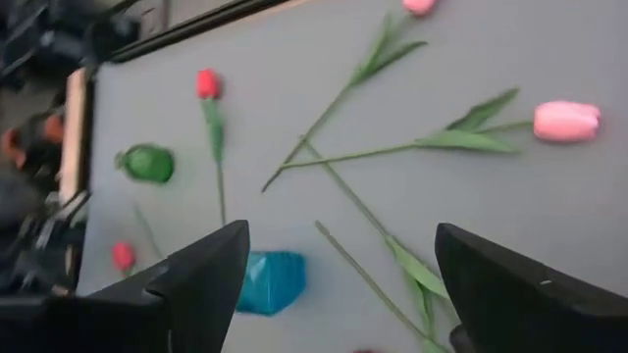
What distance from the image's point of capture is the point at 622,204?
26.8 centimetres

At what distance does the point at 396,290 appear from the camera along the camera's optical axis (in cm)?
35.3

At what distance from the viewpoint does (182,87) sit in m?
0.565

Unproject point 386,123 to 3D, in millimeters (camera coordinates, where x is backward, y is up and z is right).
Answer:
(-377, 66, 84)

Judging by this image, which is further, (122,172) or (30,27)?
(30,27)

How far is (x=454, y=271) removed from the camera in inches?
3.68

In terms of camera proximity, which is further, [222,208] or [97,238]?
[97,238]

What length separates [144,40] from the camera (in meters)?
0.611

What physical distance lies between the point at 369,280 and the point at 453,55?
0.889 ft

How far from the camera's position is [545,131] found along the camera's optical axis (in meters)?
0.286

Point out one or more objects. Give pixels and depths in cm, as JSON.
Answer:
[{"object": "pink tulip", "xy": [566, 121], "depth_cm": 27.5}]

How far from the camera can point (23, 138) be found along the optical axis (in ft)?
5.078

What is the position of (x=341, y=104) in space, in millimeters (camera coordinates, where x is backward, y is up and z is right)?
(-407, 95, 34)

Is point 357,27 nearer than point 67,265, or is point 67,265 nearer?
point 357,27

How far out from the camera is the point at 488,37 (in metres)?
0.330

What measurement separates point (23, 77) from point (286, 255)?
2.452 metres

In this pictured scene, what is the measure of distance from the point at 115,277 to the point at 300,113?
49.7 centimetres

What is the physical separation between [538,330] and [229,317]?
0.075 metres
